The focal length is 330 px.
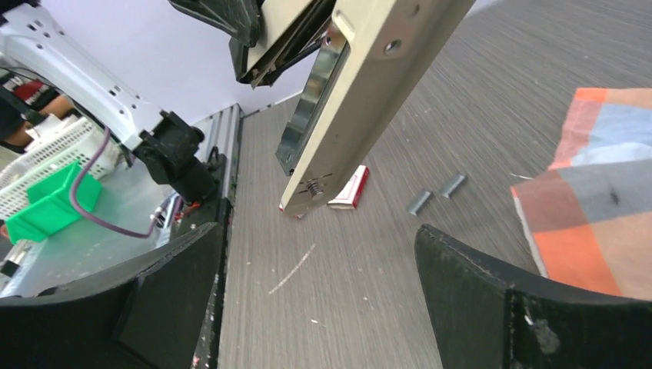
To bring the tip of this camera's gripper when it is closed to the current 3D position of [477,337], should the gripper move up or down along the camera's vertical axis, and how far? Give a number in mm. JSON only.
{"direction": "down", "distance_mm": 22}

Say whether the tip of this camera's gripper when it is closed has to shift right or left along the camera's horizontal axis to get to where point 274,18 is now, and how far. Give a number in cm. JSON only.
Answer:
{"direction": "left", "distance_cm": 1.8}

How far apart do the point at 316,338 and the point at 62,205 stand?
2.161 ft

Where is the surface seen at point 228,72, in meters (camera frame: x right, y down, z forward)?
(-0.215, -0.268, 0.765)

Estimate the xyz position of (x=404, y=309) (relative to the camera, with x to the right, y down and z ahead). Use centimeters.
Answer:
(7.8, 11.4, 31.4)

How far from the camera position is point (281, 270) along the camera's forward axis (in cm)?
40.7

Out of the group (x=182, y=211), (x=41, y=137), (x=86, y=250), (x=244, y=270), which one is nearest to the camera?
(x=244, y=270)

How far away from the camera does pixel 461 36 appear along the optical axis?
0.609 meters

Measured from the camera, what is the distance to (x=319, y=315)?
34.4 centimetres

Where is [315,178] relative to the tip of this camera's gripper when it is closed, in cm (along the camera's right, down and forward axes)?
(0.0, -2.2, -0.6)

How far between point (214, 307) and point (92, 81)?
329 millimetres

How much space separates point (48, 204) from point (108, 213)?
0.388ft

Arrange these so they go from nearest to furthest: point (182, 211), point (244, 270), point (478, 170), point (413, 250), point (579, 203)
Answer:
1. point (579, 203)
2. point (413, 250)
3. point (478, 170)
4. point (244, 270)
5. point (182, 211)

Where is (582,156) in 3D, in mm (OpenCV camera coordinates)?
(253, -31, 320)

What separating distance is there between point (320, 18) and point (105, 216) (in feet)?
2.357

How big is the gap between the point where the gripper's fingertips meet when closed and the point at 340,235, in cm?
26.1

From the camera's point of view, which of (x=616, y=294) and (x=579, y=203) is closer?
(x=616, y=294)

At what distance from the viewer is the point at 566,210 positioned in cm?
23.8

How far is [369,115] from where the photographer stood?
0.405 feet

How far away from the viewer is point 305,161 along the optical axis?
5.28 inches

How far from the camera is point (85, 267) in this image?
58.0 centimetres

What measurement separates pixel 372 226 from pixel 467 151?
154 mm

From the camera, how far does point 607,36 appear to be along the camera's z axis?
0.454 metres

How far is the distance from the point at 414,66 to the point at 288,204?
0.078 meters

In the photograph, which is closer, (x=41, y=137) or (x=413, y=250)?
(x=413, y=250)

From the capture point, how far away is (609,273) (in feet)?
0.676
